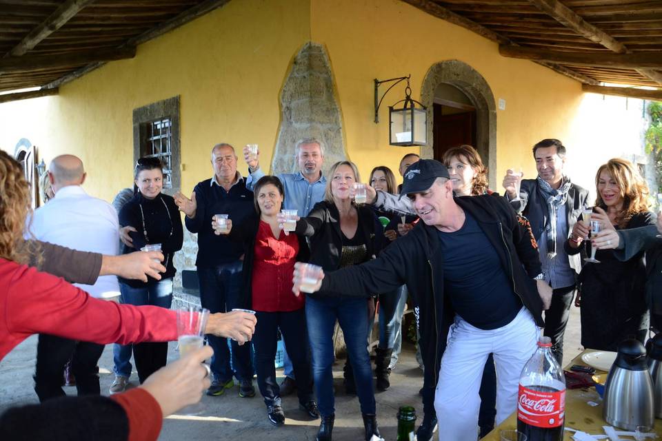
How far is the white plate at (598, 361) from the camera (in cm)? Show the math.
Edges: (580, 357), (614, 361)
Actual span ≈ 15.2 cm
Span in the image = sqrt((614 - 580)^2 + (361 - 357)^2) = 34 px
Focal length ≈ 510 px
Depth = focal length * actual span / span in the image = 510 * 15.2 / 34 = 228.0 cm
